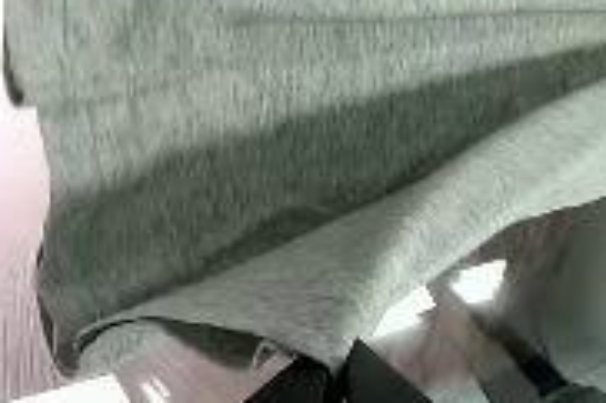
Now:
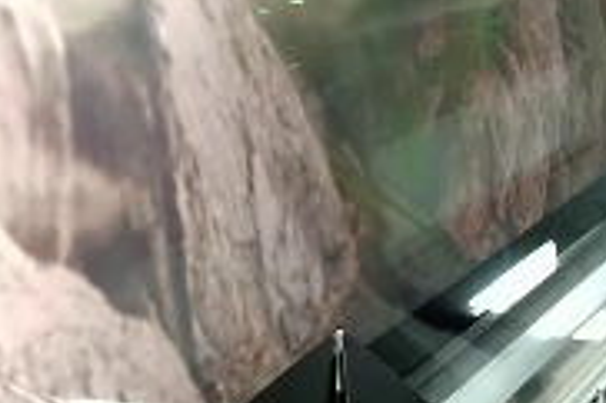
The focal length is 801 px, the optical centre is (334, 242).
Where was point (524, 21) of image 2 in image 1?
out of view
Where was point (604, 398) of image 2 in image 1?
out of view
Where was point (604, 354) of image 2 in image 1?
out of view
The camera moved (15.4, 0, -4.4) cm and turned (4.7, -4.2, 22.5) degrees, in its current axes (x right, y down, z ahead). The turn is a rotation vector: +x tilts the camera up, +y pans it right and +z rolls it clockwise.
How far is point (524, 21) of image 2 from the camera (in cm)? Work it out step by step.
Match in image 1: out of view, so can't triangulate
Estimated depth ≈ 60.0 cm
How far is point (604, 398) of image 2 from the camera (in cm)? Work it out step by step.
Match in image 1: out of view, so can't triangulate
Estimated depth ≈ 73.5 cm
